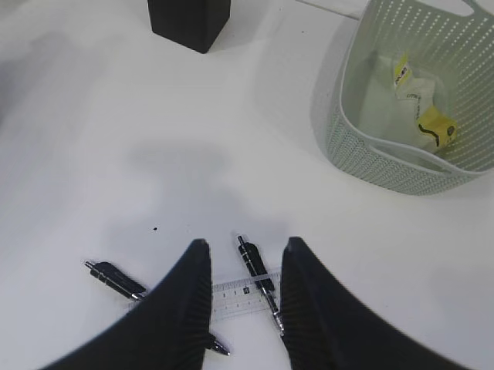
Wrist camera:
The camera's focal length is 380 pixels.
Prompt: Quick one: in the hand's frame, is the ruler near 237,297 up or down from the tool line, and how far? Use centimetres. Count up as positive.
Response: -17

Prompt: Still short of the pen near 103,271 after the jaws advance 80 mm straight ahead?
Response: yes

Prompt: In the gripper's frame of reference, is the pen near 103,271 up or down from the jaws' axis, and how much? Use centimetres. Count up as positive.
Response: -14

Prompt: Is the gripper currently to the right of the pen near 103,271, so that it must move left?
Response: yes

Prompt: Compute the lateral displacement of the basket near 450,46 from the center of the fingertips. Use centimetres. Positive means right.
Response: 25

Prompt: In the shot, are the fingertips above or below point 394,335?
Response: above

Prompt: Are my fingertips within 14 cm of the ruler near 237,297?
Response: no

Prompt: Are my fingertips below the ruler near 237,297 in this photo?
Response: no

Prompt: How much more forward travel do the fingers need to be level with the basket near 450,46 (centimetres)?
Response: 36

